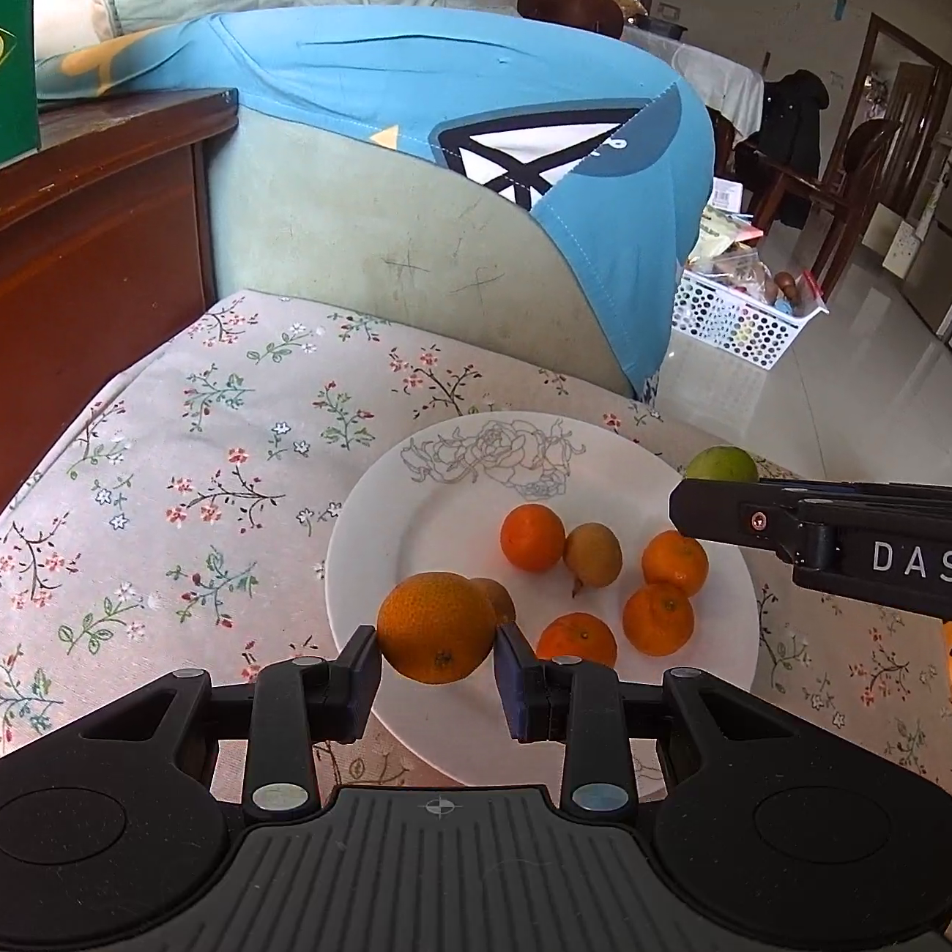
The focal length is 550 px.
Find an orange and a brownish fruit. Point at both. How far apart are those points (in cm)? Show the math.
Orange: at (436, 627), depth ≈ 13.5 cm
Brownish fruit: at (594, 554), depth ≈ 23.2 cm
Gap across the image ≈ 6.8 cm
Depth gap = 23.2 − 13.5 = 9.7 cm
Distance = √(gap across the image² + depth gap²) = √(6.8² + 9.7²) = 11.8 cm
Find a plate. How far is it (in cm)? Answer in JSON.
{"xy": [411, 513], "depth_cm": 25.5}
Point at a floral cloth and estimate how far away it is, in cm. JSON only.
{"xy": [184, 476], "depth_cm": 26.1}
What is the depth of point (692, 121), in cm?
21.5
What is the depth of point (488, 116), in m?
0.240
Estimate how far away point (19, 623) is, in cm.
19.5
